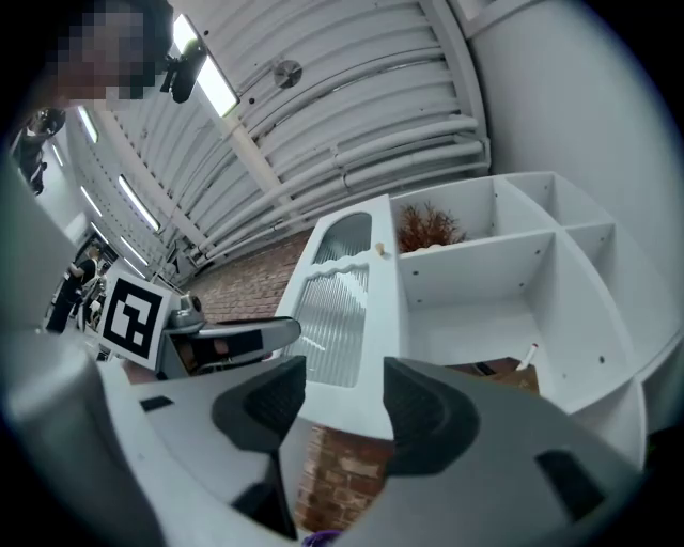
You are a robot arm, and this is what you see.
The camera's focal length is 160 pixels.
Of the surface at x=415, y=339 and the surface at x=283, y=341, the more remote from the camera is the surface at x=415, y=339.
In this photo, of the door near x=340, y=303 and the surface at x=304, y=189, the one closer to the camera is the door near x=340, y=303.
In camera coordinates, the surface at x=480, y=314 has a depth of 38.2 cm.
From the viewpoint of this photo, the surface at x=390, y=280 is 29.8 cm away.
